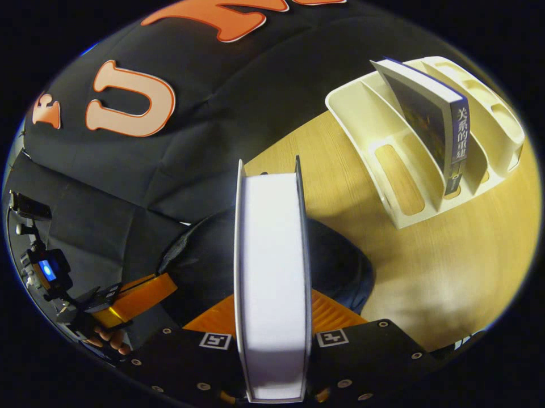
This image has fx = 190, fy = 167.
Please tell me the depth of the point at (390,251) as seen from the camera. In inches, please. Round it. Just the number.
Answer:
12
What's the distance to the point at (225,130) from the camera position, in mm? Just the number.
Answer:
510
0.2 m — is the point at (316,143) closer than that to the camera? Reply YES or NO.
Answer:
NO
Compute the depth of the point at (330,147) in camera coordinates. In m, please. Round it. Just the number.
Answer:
0.46
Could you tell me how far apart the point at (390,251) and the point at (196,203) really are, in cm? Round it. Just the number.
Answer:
73
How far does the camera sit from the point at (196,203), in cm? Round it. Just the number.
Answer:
74
